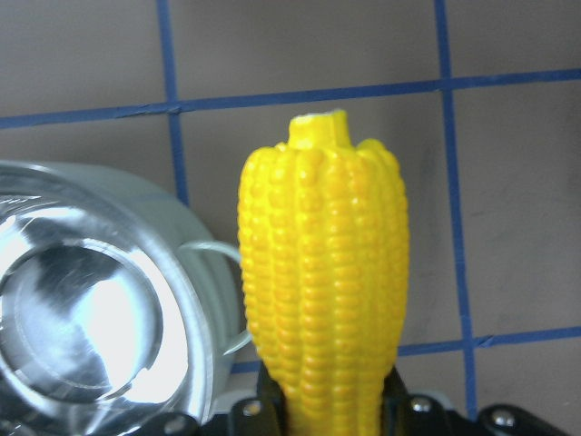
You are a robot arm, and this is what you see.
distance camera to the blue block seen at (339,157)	No blue block in view.
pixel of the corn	(322,273)
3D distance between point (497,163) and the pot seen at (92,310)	37.6 cm.
